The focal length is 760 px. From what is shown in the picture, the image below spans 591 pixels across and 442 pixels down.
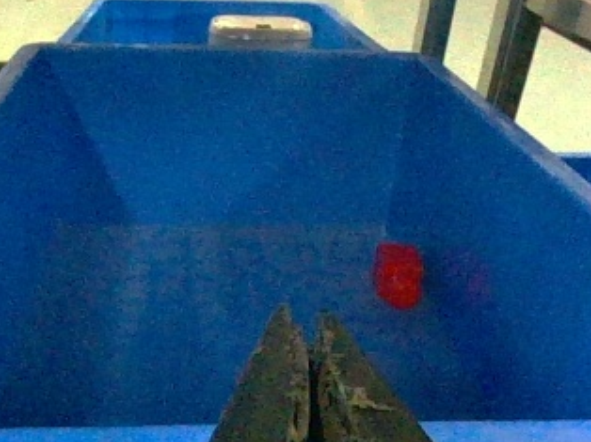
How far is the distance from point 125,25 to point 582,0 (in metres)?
0.594

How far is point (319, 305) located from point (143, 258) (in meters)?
0.157

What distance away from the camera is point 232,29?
0.929 m

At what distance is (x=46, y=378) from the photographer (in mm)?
504

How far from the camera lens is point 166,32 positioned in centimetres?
105.2

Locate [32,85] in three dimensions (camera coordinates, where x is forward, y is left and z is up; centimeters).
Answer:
(56.5, 20.5, 10.5)

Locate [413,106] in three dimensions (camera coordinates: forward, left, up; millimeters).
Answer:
(678, -104, 103)

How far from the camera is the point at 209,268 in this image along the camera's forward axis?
0.647m

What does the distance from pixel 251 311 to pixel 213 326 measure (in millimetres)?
36

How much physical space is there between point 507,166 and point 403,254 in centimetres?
15.2

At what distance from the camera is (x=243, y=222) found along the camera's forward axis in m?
0.717

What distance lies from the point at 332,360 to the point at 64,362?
472 mm

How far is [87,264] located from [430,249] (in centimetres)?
28.4

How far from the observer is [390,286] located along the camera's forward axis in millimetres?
610

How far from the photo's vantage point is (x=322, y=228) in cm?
72.4

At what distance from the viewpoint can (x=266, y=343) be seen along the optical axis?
8.9 cm

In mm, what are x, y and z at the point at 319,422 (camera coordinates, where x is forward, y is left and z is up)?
(89, -2, -23)

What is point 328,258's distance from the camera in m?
0.675
